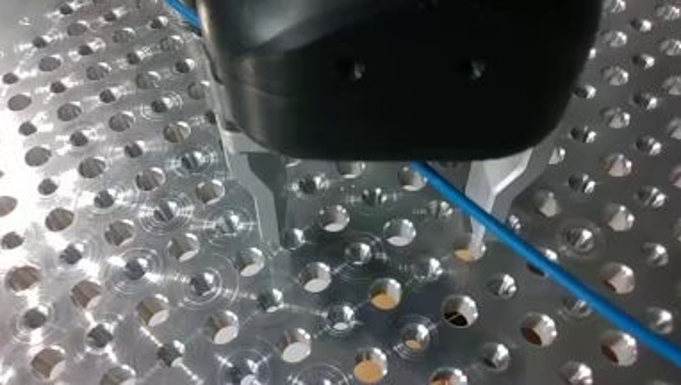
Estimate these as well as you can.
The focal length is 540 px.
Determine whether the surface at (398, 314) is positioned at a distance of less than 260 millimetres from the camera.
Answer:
Yes
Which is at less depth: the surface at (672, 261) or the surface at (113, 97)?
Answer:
The surface at (672, 261)
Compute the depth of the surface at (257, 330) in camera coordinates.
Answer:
145 millimetres
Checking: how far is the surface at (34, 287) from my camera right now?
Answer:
154 millimetres
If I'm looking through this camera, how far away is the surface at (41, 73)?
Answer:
202 millimetres
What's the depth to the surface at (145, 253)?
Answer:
159 millimetres
